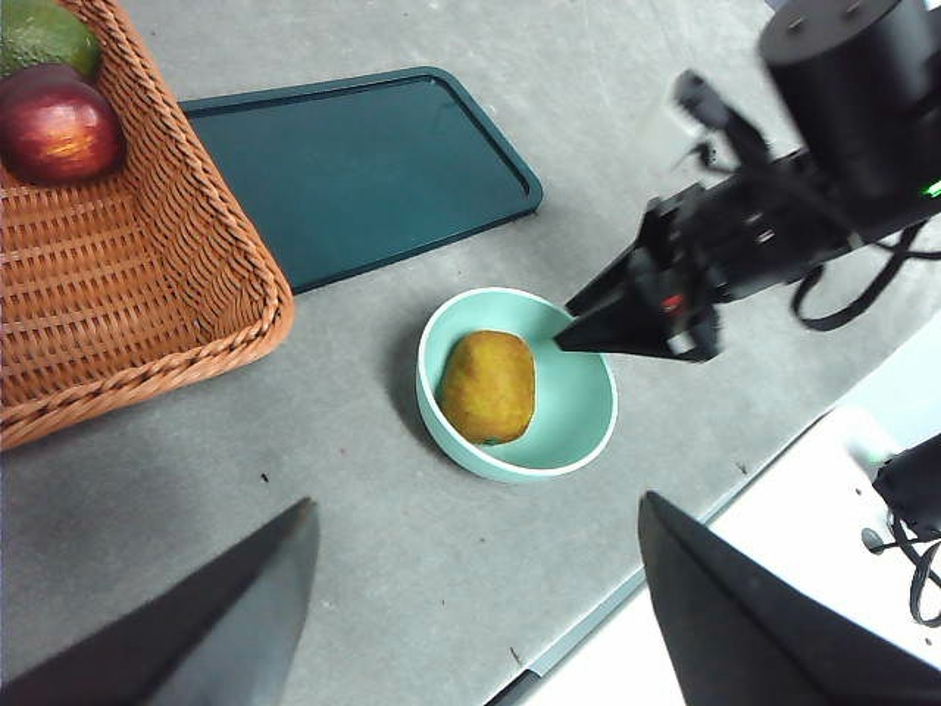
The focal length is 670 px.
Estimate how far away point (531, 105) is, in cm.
61.0
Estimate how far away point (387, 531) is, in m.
0.357
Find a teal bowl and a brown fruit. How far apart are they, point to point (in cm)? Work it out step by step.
Teal bowl: at (580, 419), depth ≈ 40.1 cm
Brown fruit: at (485, 386), depth ≈ 37.3 cm
Offset in the image plane ≈ 6.1 cm
Depth offset = 40.1 - 37.3 = 2.8 cm
Distance = √(offset in the image plane² + depth offset²) = √(6.1² + 2.8²) = 6.7 cm
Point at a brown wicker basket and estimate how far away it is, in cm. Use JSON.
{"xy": [88, 264], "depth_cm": 36.4}
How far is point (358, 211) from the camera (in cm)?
46.2
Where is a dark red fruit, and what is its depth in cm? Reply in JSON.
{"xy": [58, 127], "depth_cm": 34.1}
